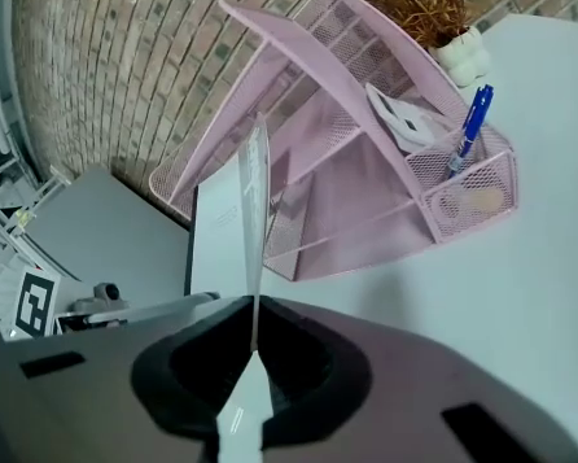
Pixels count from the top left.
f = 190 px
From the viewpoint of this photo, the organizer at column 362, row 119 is 110 millimeters away.
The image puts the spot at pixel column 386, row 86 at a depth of 380 millimeters.
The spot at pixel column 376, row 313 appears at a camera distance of 218 millimeters.
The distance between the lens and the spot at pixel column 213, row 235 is 166 millimeters.
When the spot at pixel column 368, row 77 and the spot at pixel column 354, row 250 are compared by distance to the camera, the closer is the spot at pixel column 354, row 250.
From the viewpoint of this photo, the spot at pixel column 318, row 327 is 81 millimeters away.
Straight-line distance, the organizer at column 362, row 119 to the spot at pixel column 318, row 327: 117 millimeters.
